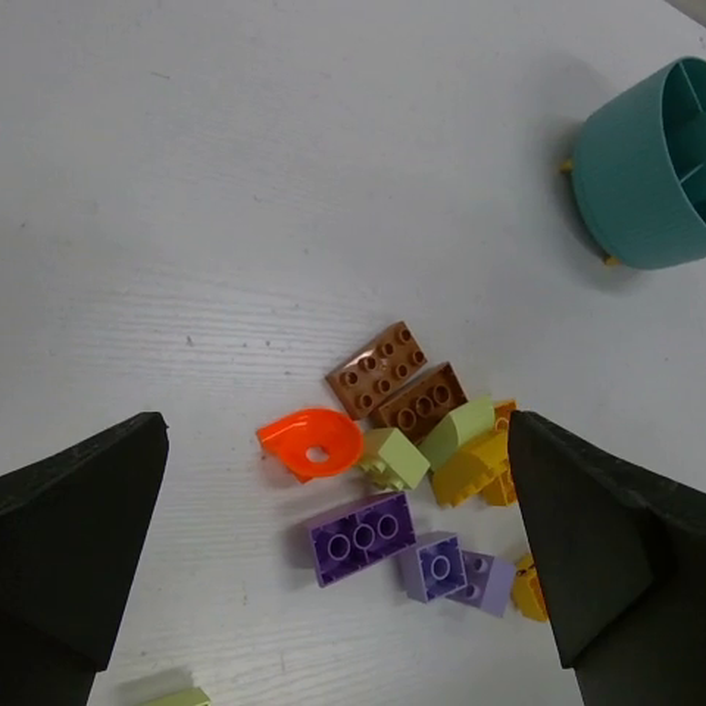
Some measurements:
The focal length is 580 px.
To move the small round teal plastic dish at column 677, row 155 farther from the frame's centre, would a left or right pan of the camera help? left
Which way should the camera pan to push the small round teal plastic dish at column 677, row 155 out of the frame as quickly as possible: right or left? left
